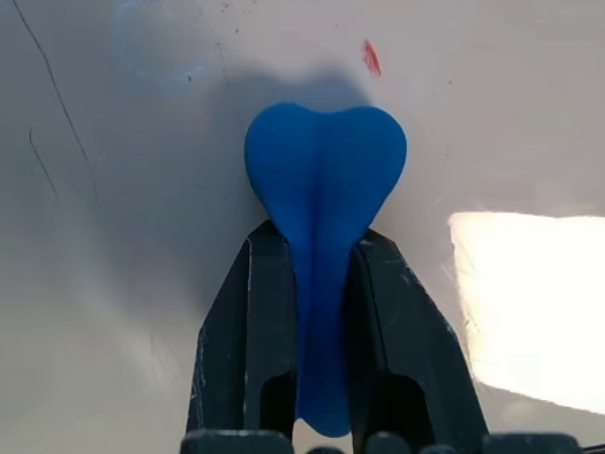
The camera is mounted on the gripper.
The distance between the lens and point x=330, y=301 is 11 cm.
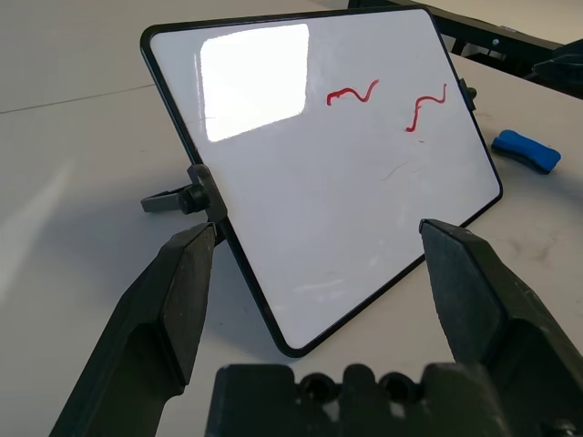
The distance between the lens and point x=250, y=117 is 12 cm.
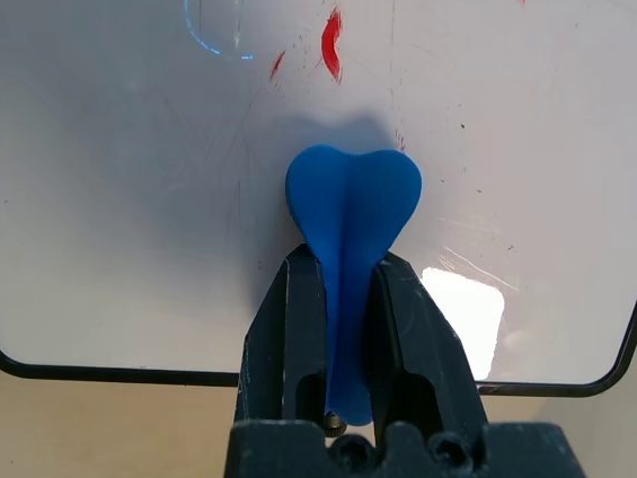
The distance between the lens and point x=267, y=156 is 12 cm.
